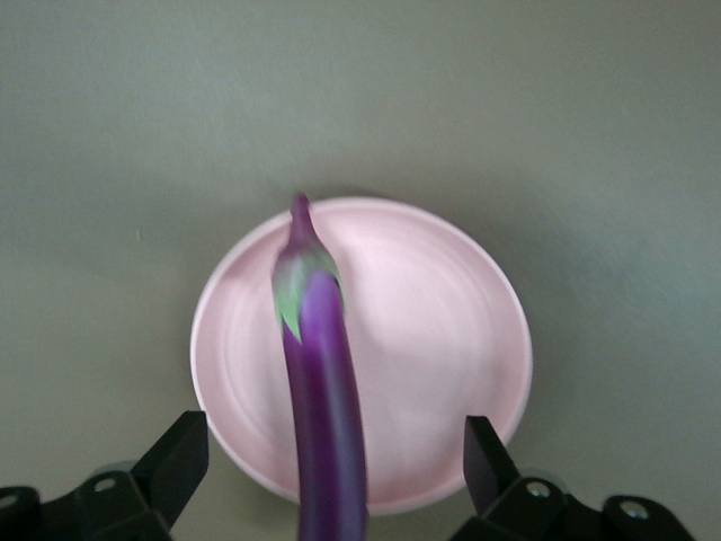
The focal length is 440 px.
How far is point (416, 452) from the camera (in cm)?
28.2
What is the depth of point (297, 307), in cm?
22.1
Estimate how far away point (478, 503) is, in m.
0.134
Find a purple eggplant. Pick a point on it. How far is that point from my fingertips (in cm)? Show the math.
Where the fingertips would meet: pixel (336, 440), depth ≈ 16.4 cm
Purple eggplant: pixel (306, 284), depth ≈ 21.9 cm
Ahead = object depth − fingertip depth = 21.9 − 16.4 = 5.5 cm
Right of the fingertips ≈ -1.8 cm
Down from the fingertips ≈ -5.8 cm
Distance = √(ahead² + right² + down²) = √(5.5² + (-1.8)² + (-5.8)²) = 8.2 cm
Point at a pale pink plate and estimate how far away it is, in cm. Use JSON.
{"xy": [439, 337], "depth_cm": 26.7}
